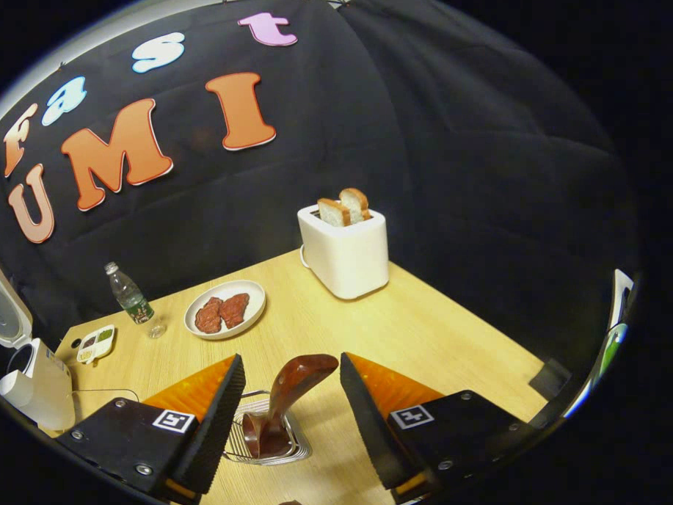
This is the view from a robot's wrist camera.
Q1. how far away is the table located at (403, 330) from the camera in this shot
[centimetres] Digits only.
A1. 36.2

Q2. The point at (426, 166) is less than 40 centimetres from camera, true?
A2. No.

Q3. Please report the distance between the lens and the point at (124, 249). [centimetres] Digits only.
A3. 48.8

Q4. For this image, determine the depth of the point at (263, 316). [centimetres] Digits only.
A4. 45.0

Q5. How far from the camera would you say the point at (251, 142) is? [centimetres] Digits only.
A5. 52.5

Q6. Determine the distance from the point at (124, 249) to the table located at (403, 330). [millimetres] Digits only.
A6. 768

